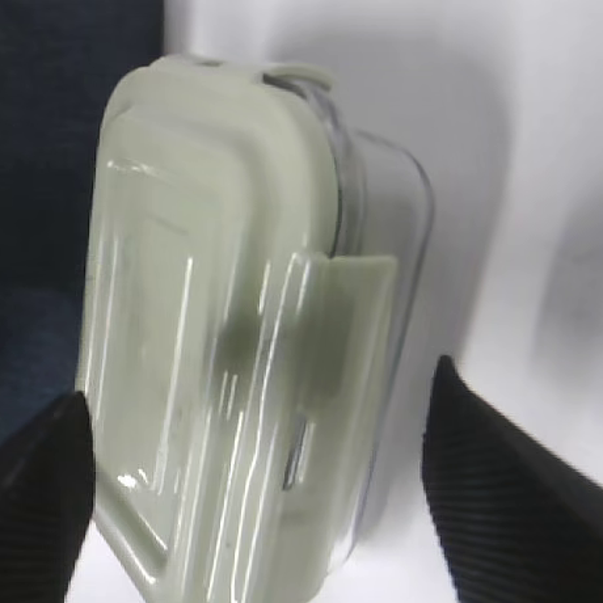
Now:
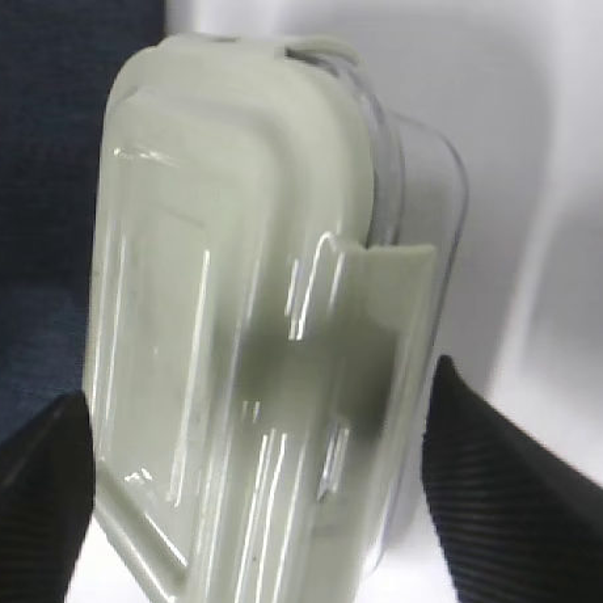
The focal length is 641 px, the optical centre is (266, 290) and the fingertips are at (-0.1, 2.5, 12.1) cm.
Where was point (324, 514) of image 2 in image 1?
[292, 502]
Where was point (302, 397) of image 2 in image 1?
[272, 394]
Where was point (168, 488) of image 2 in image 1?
[152, 478]
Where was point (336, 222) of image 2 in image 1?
[303, 233]
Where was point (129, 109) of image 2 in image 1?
[122, 124]
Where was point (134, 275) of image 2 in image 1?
[124, 281]
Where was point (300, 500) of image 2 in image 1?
[270, 489]
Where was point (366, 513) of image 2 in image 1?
[333, 501]
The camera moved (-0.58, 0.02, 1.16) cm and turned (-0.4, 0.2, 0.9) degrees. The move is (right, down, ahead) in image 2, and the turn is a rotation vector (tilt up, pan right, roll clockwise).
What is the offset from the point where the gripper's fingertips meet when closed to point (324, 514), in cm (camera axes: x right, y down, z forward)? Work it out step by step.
Match in image 1: (292, 502)
Lens distortion: small
Corrected for the turn = (292, 502) rotated by (0.4, -0.2, -0.9) degrees = (293, 497)
Shift in x = 293 - 324 = -31 px
Pixels from centre = 293 - 266 = 27 px
Depth = (focal length * move right - pixels from centre * move ahead) / shift = (641 * (-0.58) - 27 * 1.16) / (-31) = (-371.78 - 31.32) / (-31) = -403.1 / (-31) = 13.0 cm
Right of the camera = (x - centre x) * depth / focal length = (324 - 266) * 13.0 / 641 = 1.2 cm
Down from the camera = (y - centre y) * depth / focal length = (514 - 290) * 13.0 / 641 = 4.5 cm
Offset = (right, down, depth) - fingertips = (1.2, 4.5, 13.0) - (-0.1, 2.5, 12.1) = (1.3, 2.0, 0.9) cm
Would closing now pinch that exact spot? no
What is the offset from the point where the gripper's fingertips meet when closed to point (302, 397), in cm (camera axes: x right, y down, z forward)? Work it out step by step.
Match in image 1: (272, 394)
Lens distortion: small
Corrected for the turn = (272, 394) rotated by (0.4, -0.2, -0.9) degrees = (271, 389)
Shift in x = 271 - 302 = -31 px
Pixels from centre = 271 - 266 = 5 px
Depth = (focal length * move right - pixels from centre * move ahead) / shift = (641 * (-0.58) - 5 * 1.16) / (-31) = (-371.78 - 5.8) / (-31) = -377.58 / (-31) = 12.2 cm
Right of the camera = (x - centre x) * depth / focal length = (302 - 266) * 12.2 / 641 = 0.7 cm
Down from the camera = (y - centre y) * depth / focal length = (397 - 290) * 12.2 / 641 = 2.0 cm
Offset = (right, down, depth) - fingertips = (0.7, 2.0, 12.2) - (-0.1, 2.5, 12.1) = (0.8, -0.5, 0.1) cm
Would closing now pinch that exact spot? yes
